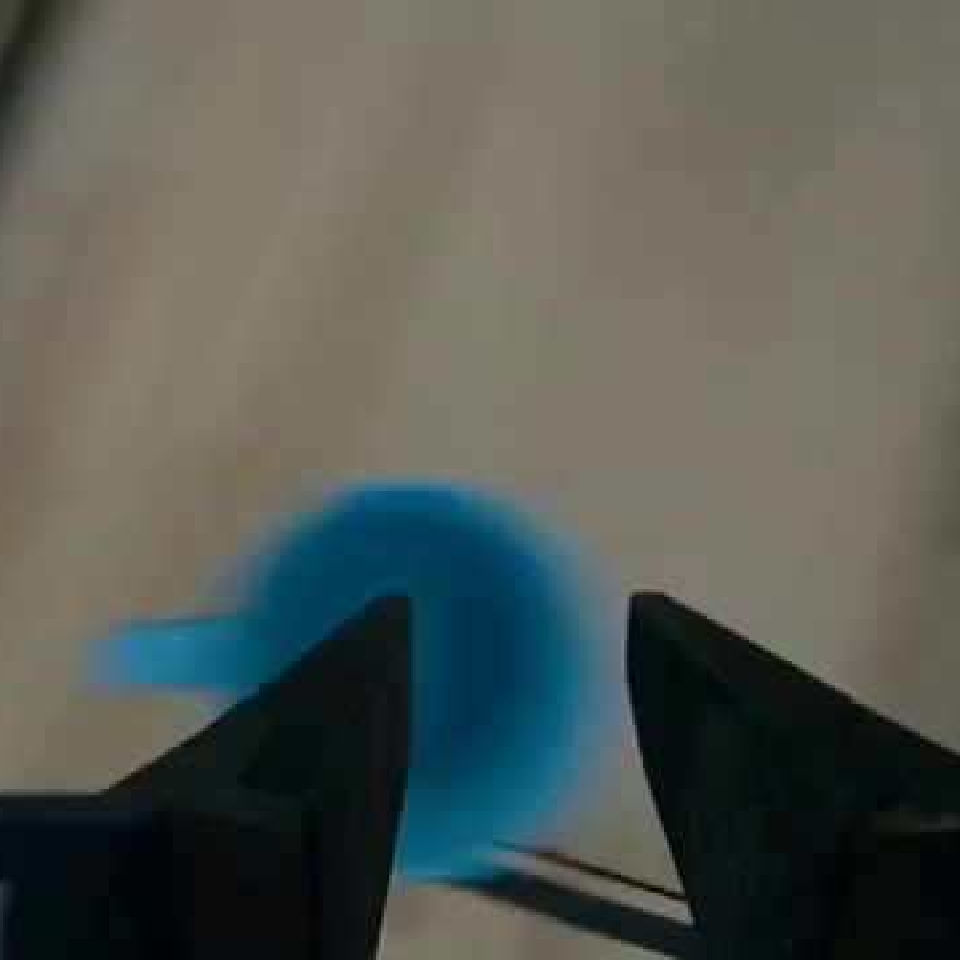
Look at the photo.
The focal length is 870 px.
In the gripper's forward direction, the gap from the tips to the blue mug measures 0.085 m.
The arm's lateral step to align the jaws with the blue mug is 0.016 m left.
